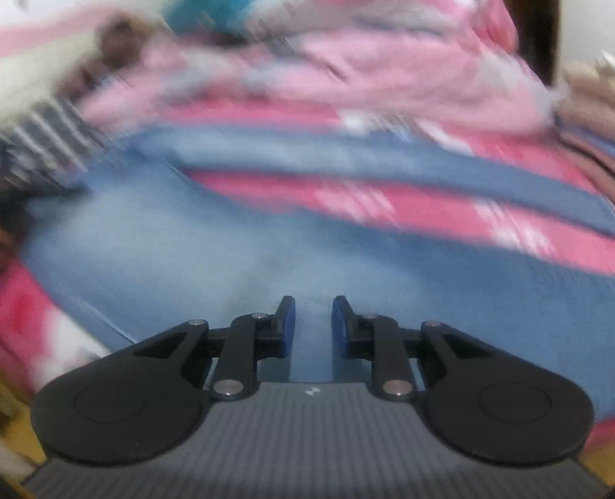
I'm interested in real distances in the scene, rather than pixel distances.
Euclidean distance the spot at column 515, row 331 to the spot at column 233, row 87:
0.759m
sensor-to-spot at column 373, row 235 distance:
0.220m
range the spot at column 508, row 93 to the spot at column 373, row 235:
0.551m
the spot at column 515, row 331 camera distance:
0.146m
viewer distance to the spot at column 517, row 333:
0.145m
